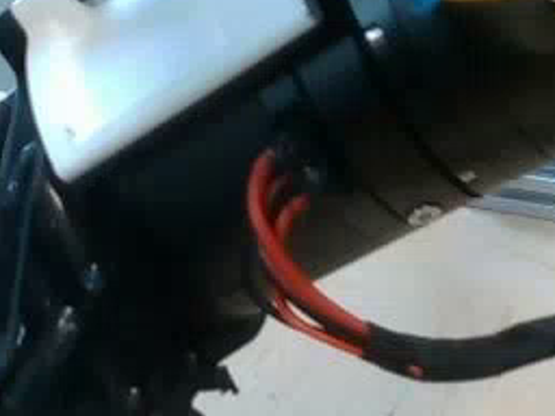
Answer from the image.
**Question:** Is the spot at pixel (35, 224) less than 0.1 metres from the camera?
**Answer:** No

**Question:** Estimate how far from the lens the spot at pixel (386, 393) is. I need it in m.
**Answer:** 0.490 metres

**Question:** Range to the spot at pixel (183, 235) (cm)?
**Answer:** 24.7 centimetres

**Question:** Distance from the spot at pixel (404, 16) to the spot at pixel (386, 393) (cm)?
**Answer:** 28.7 centimetres

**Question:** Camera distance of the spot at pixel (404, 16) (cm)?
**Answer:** 22.2 centimetres

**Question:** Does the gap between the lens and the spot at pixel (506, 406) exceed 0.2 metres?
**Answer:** Yes

